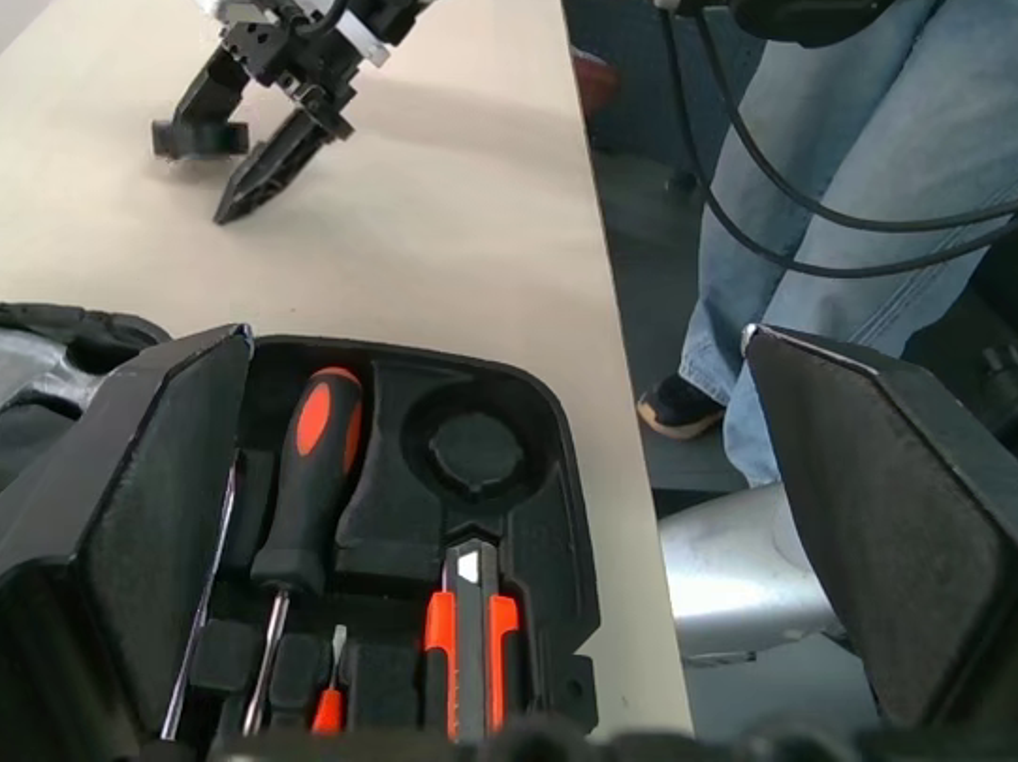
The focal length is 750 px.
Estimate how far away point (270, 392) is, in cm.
29.1
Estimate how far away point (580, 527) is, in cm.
25.0
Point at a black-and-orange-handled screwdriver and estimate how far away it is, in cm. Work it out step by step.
Location: (471, 631)
Endpoints: (424, 640), (522, 640)
Size in the image = 522 - 424 = 98 px
Physical size ≈ 3.0 cm
Depth = focal length · physical size / size in the image = 750 · 3.0 / 98 = 23.0 cm
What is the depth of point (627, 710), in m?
0.238
